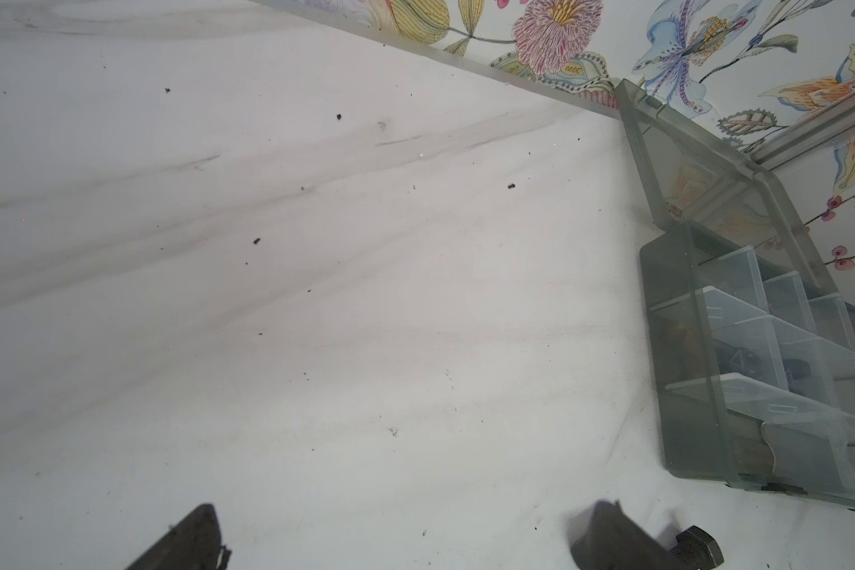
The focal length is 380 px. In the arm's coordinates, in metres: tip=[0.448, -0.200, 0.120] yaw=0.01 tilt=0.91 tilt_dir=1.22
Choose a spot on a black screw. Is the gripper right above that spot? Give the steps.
Black screw: pixel (694, 552)
Spot straight below the gripper: (318, 497)
Error right in the picture ≈ 0.249 m
Error up in the picture ≈ -0.038 m
Picture right, in the arm's axes = (cos(yaw), sin(yaw)) = (cos(0.01), sin(0.01)) = (1.000, 0.010)
Picture up, in the arm's axes = (-sin(yaw), cos(yaw)) = (-0.010, 1.000)
Move = error right * picture right + error up * picture up = 0.249 * (1.000, 0.010) + (-0.038) * (-0.010, 1.000) = (0.249, -0.036) m
Target = tip + move = (0.448, -0.200) + (0.249, -0.036) = (0.697, -0.236) m
Length of the move = sqrt(0.249^2 + (-0.036)^2) = 0.252 m
Lined up (within 0.02 m)? 0.252 >= 0.02, so no
